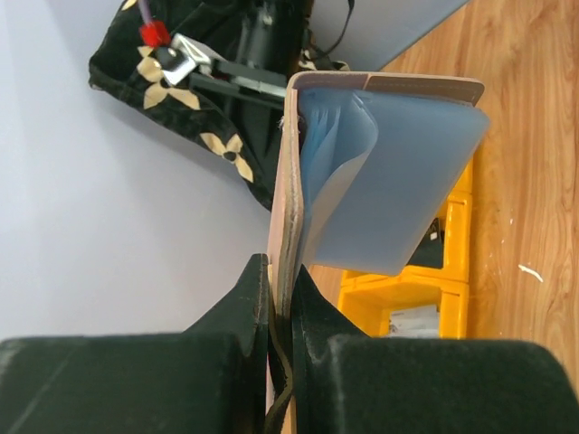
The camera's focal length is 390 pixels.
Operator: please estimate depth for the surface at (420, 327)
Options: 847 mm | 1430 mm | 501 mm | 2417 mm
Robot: 501 mm
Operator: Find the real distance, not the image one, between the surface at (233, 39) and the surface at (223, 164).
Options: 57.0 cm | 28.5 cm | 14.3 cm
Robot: 28.5 cm
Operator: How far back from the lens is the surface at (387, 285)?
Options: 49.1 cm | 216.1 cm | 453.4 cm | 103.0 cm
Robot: 49.1 cm
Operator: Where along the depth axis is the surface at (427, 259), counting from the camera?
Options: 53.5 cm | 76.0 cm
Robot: 53.5 cm
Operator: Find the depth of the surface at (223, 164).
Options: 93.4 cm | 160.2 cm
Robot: 93.4 cm
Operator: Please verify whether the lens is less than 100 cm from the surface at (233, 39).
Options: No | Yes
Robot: Yes
